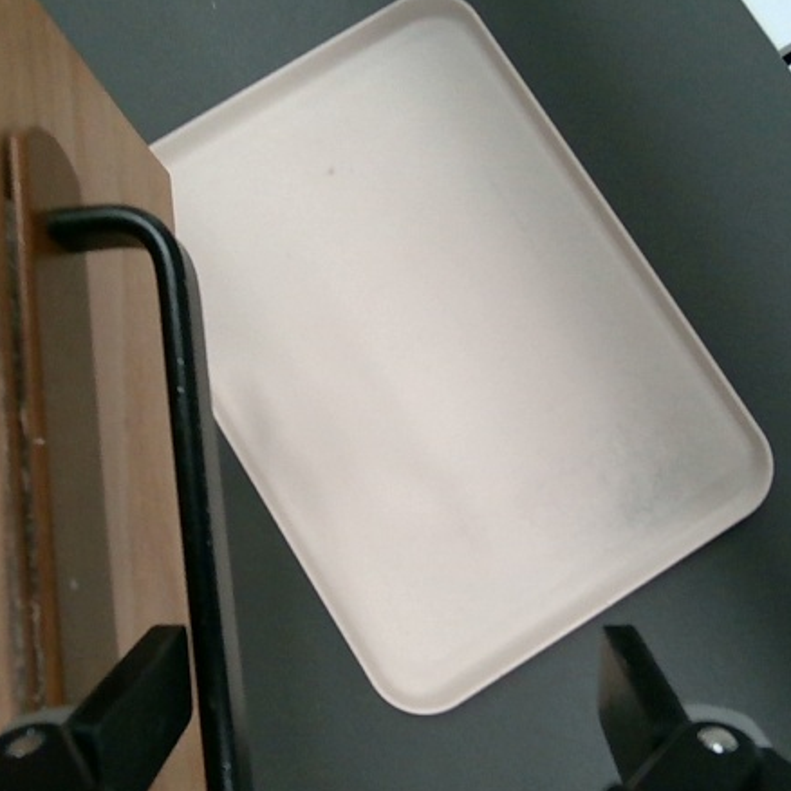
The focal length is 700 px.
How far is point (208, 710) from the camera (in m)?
0.14
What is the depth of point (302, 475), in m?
0.41
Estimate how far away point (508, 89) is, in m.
0.43
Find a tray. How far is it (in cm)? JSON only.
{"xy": [484, 428], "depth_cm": 41.3}
